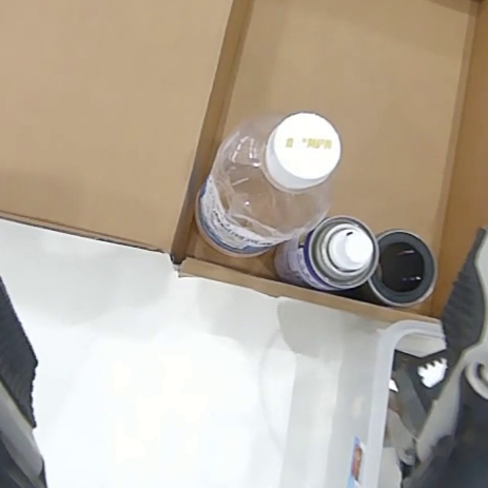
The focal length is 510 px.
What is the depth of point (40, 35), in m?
0.348
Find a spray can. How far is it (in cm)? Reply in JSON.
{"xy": [334, 257], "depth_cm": 29.9}
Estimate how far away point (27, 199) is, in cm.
32.2
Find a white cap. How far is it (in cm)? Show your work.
Location: (301, 145)
Edges: (302, 113), (302, 189)
Apparent span = 189 - 113 = 76 px
Physical span ≈ 3.2 cm
Depth = focal length * physical span / apparent span = 510 * 3.2 / 76 = 21.5 cm
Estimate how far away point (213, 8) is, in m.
0.346
